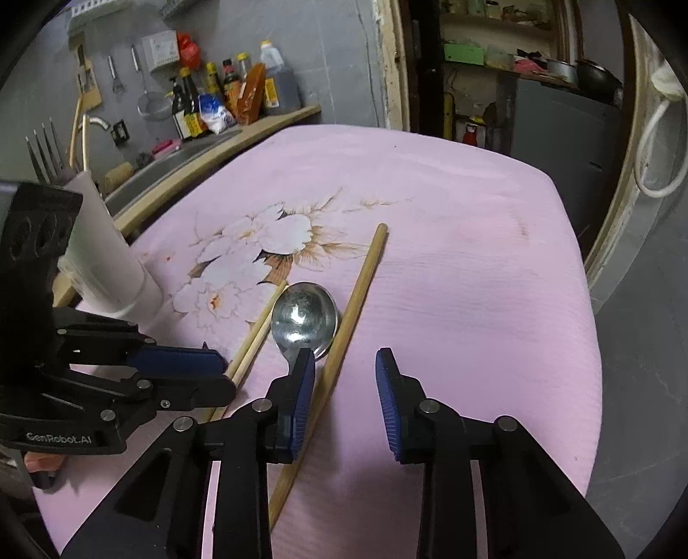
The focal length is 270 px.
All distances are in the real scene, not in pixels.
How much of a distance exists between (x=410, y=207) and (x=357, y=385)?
6.31 inches

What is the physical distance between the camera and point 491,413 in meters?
0.099

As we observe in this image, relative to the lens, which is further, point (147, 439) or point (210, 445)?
point (147, 439)

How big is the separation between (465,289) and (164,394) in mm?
171

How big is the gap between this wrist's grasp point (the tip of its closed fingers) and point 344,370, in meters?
0.006

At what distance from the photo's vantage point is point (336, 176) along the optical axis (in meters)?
0.268

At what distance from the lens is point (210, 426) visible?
6.8cm

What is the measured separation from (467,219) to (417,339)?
0.123 meters

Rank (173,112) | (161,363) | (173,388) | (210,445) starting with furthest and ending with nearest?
(173,112) → (161,363) → (173,388) → (210,445)

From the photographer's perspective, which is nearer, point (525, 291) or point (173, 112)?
point (525, 291)

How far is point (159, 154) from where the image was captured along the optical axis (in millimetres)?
668

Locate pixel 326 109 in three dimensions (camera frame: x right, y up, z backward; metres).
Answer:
(-0.045, 0.528, -0.660)

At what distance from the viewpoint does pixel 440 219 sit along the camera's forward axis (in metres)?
0.201

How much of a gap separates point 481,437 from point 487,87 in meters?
1.996

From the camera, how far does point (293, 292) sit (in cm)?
14.9

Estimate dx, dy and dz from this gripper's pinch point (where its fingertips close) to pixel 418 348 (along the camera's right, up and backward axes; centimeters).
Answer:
(3.9, 0.5, -0.2)

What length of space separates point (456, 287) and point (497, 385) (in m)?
0.067

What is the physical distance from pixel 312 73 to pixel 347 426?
2.729 ft

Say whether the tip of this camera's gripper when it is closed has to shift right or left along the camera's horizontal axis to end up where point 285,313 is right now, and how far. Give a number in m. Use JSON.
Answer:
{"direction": "left", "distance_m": 0.032}

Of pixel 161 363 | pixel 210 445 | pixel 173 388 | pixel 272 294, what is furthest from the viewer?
pixel 272 294

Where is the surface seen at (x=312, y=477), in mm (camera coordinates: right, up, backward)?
(-13, -85, -95)

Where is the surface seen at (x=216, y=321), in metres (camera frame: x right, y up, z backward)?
(-0.084, -0.023, -0.163)

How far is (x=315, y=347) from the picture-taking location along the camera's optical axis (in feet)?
0.446

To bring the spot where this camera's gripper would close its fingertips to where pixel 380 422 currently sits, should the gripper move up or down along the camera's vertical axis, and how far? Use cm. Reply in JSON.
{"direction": "down", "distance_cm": 2.5}

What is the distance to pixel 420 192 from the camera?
0.232 m

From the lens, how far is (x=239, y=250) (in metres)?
0.207

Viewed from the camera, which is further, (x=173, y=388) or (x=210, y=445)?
(x=173, y=388)
